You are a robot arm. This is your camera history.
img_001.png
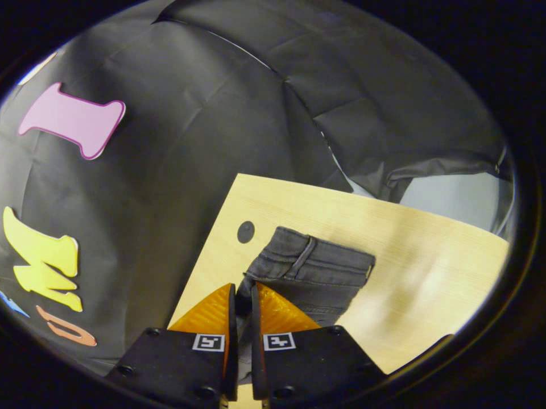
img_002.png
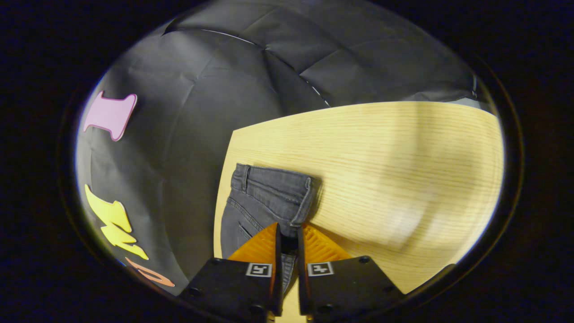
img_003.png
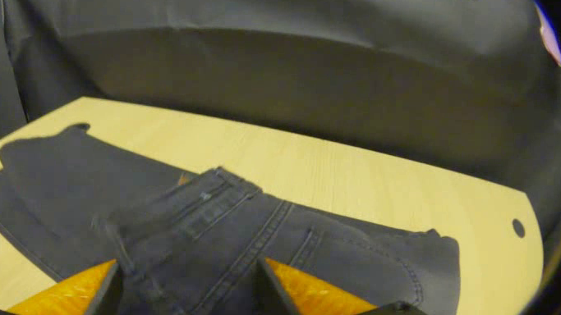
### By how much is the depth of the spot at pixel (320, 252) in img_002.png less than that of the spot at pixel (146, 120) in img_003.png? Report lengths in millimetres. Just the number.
375

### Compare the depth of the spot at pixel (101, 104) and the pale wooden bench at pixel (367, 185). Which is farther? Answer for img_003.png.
spot at pixel (101, 104)

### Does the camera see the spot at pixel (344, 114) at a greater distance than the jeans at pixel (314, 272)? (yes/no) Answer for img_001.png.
Yes

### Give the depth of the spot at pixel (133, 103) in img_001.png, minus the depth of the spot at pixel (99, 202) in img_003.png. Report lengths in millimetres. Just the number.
41

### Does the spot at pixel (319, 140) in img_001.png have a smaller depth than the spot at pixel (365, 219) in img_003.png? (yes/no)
No

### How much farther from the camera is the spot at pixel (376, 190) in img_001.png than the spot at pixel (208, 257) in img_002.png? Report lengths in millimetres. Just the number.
509

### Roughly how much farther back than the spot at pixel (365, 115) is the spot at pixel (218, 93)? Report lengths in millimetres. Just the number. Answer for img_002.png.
282

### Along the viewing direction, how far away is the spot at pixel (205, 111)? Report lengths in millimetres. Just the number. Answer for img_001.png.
429

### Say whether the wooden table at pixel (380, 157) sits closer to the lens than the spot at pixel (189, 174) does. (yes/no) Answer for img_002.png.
Yes

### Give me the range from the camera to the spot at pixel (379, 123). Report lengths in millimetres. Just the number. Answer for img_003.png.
469

